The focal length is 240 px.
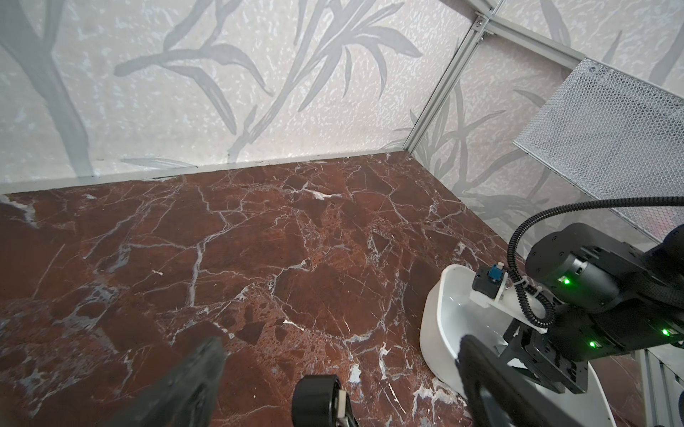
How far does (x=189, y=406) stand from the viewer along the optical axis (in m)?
0.08

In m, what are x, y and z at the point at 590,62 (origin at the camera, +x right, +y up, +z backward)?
(0.513, 0.288, -0.491)

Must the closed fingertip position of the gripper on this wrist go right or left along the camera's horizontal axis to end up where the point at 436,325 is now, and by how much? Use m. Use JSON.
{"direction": "right", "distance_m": 0.121}

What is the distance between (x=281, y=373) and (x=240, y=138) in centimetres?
37.6

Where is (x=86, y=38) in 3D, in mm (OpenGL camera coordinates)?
(-283, 181, -266)

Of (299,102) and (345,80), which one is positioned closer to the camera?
(299,102)

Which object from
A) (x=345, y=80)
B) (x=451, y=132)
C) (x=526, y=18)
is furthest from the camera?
(x=451, y=132)

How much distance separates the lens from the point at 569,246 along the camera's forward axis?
0.24 meters

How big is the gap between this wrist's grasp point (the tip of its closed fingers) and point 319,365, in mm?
218

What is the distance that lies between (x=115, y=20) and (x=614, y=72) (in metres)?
0.83

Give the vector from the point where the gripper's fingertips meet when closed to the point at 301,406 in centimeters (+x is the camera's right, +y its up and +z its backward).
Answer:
(-2.2, -5.2, -4.2)

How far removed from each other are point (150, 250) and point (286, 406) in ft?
0.76

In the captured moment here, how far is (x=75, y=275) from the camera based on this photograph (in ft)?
0.82

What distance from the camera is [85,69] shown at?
28.0 cm

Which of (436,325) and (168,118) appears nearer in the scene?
(436,325)

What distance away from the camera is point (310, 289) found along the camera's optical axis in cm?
33.8

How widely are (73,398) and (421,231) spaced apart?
1.725ft

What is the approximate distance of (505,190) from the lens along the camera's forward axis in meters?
0.68

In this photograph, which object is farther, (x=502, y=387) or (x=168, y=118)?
(x=168, y=118)

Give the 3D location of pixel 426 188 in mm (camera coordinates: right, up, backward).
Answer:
(241, 64, -675)

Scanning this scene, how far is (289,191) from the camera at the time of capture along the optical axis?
1.491 feet

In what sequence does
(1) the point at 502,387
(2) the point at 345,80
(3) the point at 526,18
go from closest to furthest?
(1) the point at 502,387, (2) the point at 345,80, (3) the point at 526,18

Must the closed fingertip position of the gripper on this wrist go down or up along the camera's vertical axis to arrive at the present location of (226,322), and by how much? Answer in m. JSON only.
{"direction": "down", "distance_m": 0.066}

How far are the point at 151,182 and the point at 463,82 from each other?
79.5 cm

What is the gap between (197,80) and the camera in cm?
35.5

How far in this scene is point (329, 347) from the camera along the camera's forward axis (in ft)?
0.97

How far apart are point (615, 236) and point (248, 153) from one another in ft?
2.73
